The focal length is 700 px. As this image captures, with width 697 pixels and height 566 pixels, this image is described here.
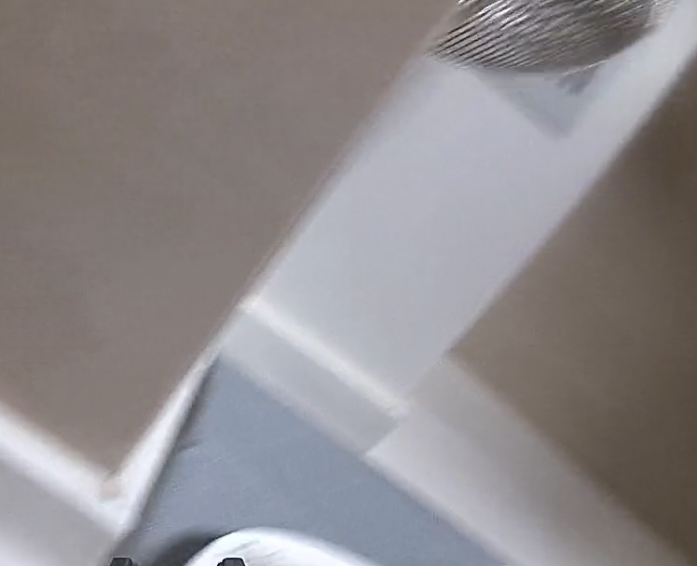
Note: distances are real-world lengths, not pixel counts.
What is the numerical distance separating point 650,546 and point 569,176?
1.602ft

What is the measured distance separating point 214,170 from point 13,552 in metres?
0.181

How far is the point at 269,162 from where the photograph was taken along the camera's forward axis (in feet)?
0.690

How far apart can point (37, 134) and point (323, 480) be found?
29.5cm

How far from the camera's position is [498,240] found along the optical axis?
449 millimetres

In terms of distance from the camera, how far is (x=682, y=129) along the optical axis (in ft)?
1.808

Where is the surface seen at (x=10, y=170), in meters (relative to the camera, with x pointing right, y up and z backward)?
(-0.112, 0.042, -0.214)

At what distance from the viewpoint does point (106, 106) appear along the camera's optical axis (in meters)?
0.205

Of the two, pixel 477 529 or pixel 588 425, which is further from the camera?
pixel 588 425

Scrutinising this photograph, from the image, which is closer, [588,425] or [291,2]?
[291,2]

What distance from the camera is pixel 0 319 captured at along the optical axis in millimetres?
234

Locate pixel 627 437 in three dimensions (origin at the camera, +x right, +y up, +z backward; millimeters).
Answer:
(293, -143, -660)

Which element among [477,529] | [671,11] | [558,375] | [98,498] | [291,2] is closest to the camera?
[291,2]

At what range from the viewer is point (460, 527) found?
1.636ft

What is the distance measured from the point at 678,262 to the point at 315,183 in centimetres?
49.8

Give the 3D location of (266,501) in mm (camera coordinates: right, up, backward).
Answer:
(-45, -123, -375)

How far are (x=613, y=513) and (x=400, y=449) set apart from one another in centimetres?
29.3

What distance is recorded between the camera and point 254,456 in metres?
0.397

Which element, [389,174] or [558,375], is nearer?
[389,174]

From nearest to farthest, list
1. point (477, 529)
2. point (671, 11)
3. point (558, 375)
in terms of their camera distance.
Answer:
point (671, 11) < point (477, 529) < point (558, 375)

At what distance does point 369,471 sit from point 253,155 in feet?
1.040

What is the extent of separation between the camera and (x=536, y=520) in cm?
64.6

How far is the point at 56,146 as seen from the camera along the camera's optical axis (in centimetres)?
21.0
